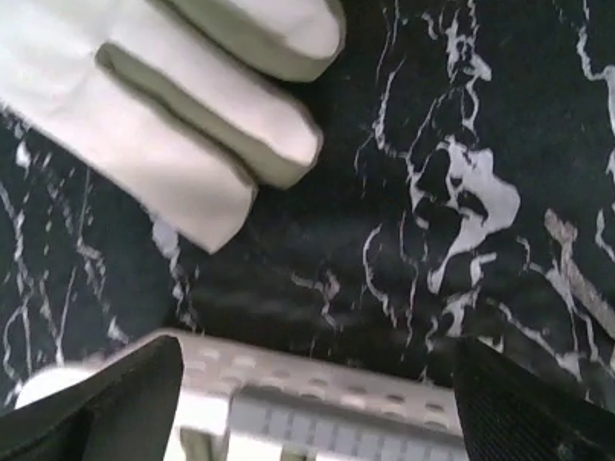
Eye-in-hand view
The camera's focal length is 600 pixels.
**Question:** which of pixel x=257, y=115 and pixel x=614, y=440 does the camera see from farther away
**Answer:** pixel x=257, y=115

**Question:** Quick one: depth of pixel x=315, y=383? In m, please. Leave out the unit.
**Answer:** 0.213

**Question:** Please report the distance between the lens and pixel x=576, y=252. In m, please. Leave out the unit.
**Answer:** 0.222

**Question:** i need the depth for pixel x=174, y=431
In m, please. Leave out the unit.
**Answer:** 0.223

